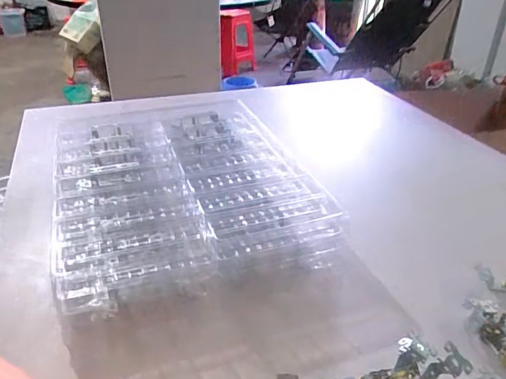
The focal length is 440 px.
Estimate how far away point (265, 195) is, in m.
0.649
